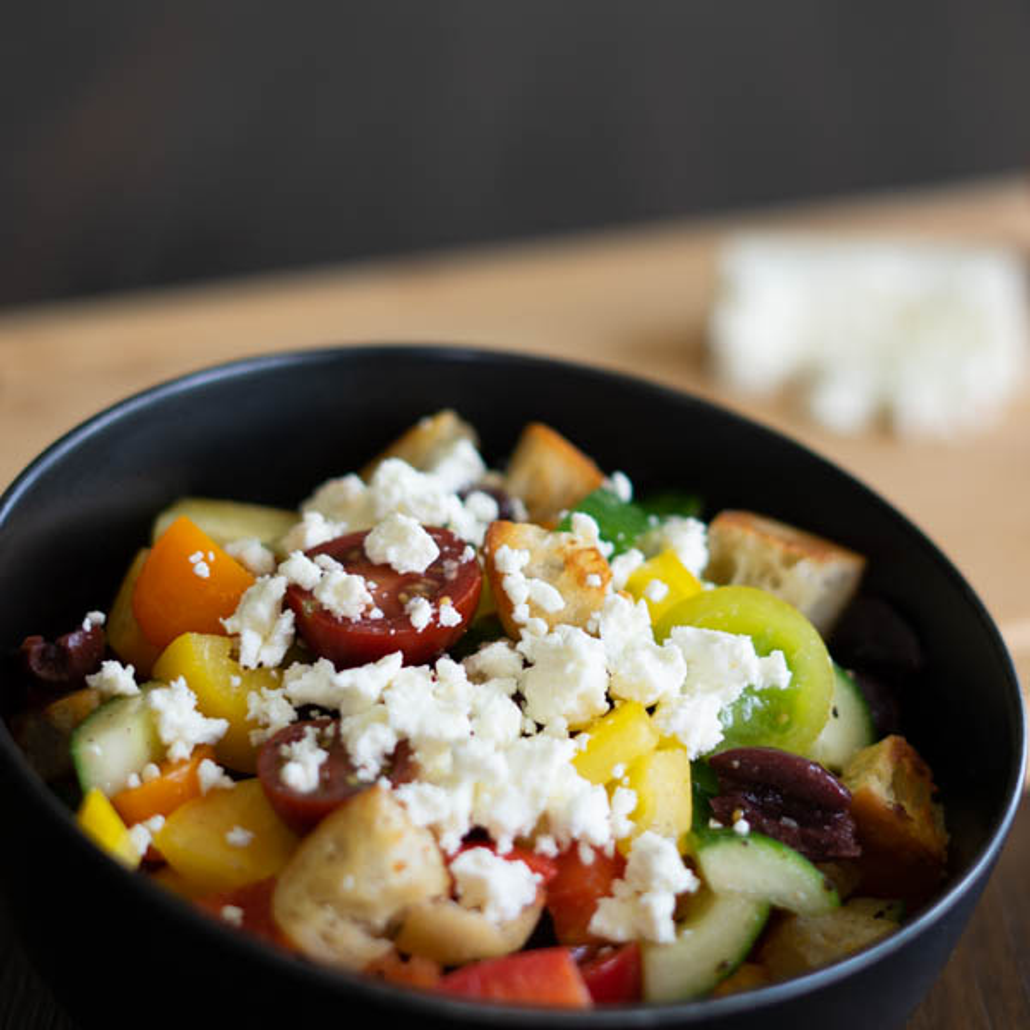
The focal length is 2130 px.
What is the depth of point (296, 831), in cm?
29.8
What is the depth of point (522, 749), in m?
0.30
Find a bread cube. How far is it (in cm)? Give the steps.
Pixel: (783, 563)
Edge pixels: (708, 533), (854, 593)
Apparent size = sqrt((854 - 708)**2 + (593 - 533)**2) = 158 px
Actual size ~ 2.7 cm
Depth = focal length * actual size / apparent size = 2130 * 2.7 / 158 = 36.4 cm
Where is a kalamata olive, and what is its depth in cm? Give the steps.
Pixel: (785, 800)
Edge pixels: (709, 759), (860, 850)
Apparent size = sqrt((860 - 709)**2 + (850 - 759)**2) = 176 px
Actual size ~ 2.6 cm
Depth = focal length * actual size / apparent size = 2130 * 2.6 / 176 = 31.5 cm
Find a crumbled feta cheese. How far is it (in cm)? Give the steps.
Pixel: (874, 330)
Edge pixels: (713, 309), (1025, 347)
Apparent size = sqrt((1025 - 713)**2 + (347 - 309)**2) = 314 px
Actual size ~ 7.7 cm
Depth = focal length * actual size / apparent size = 2130 * 7.7 / 314 = 52.2 cm
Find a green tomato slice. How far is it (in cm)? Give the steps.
Pixel: (766, 636)
Edge pixels: (716, 587), (812, 742)
Apparent size = sqrt((812 - 716)**2 + (742 - 587)**2) = 182 px
Actual size ~ 2.8 cm
Depth = focal length * actual size / apparent size = 2130 * 2.8 / 182 = 32.8 cm
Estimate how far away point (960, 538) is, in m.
0.45
